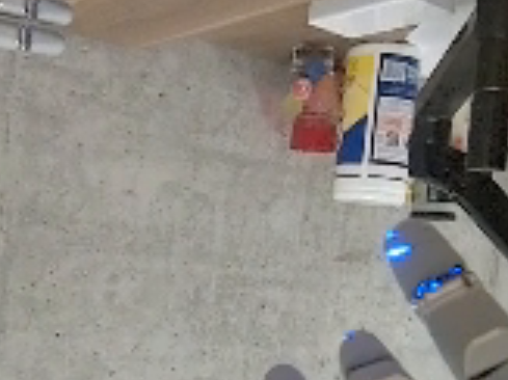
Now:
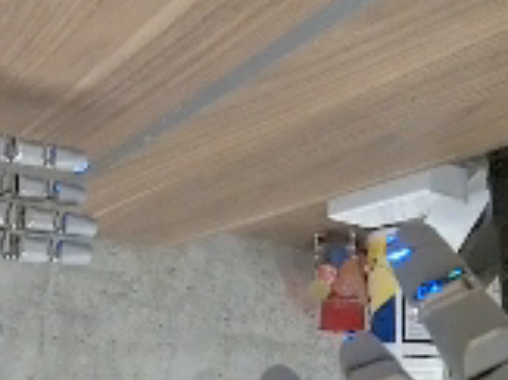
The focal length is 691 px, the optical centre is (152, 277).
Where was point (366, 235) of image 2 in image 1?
[346, 50]
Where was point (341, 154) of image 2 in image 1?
out of view
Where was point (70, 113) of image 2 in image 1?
out of view
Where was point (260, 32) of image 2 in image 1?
out of view
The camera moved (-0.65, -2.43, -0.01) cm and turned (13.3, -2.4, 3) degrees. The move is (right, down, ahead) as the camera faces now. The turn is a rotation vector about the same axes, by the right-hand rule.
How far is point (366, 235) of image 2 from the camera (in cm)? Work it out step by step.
In image 1: (346, 50)
Lens distortion: small, but non-square pixels can throw off triangulation
Estimated depth ≈ 105.5 cm
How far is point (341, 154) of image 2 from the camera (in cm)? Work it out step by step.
In image 1: out of view, so can't triangulate
Estimated depth ≈ 61.9 cm
